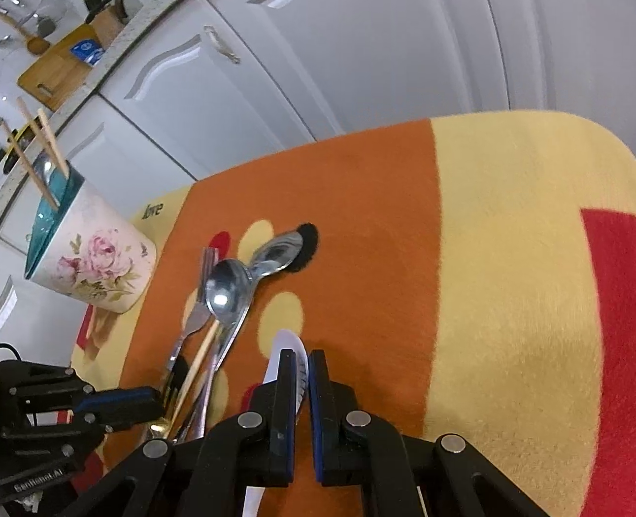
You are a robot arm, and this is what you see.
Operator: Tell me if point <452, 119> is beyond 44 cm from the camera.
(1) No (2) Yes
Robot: 1
